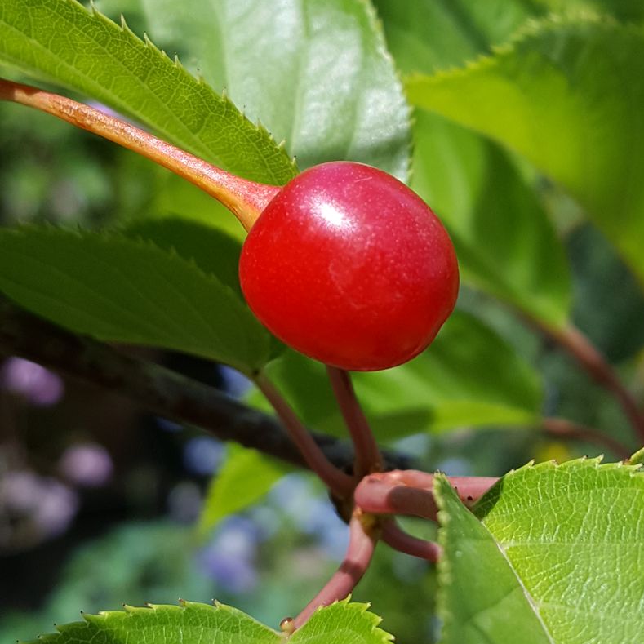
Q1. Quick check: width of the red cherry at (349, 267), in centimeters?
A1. Maybe 1.2 centimeters.

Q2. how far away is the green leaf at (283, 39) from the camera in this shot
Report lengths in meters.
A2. Roughly 0.115 meters from the viewpoint.

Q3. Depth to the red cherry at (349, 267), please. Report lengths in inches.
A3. Roughly 3.4 inches.

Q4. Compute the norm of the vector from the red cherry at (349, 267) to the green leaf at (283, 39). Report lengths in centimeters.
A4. Just about 3.5 centimeters.

